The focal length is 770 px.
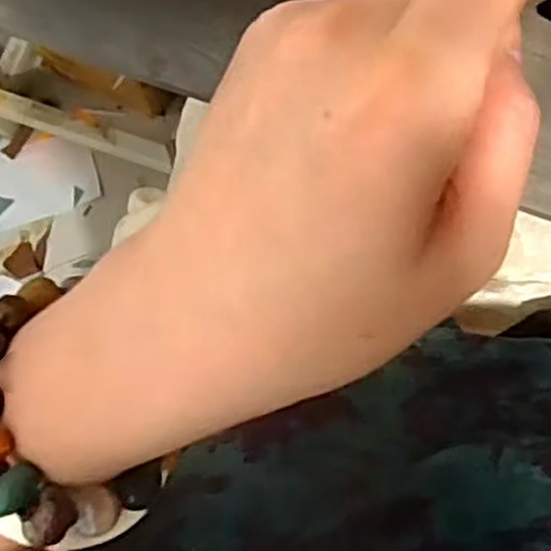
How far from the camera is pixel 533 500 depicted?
0.868 feet

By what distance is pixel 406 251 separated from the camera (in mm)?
155

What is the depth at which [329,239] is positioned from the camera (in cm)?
15.2

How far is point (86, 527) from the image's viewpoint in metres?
0.220

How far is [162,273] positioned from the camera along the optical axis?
6.96 inches

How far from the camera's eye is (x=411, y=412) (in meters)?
0.361

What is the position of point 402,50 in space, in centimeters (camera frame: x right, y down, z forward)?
(2.4, -4.2, 13.7)

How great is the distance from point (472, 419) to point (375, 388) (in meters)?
0.048

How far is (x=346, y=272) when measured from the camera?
0.512 ft

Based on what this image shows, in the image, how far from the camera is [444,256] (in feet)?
0.536

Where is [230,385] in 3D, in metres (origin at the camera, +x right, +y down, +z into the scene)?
(-0.009, 0.022, 0.173)

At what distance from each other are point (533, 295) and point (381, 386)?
0.571 feet

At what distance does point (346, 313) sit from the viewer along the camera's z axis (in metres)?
0.162

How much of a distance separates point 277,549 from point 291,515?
0.045ft

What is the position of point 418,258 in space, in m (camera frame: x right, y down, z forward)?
(0.030, -0.004, 0.159)
